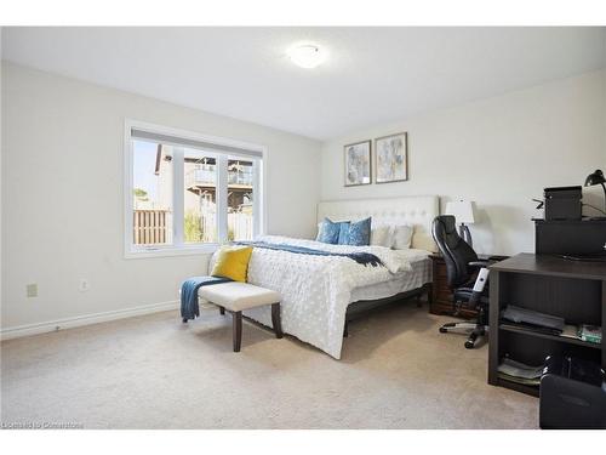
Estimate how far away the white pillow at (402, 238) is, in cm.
381.1
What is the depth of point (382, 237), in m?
3.822
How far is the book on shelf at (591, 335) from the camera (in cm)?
169.2
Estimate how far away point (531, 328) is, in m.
1.827
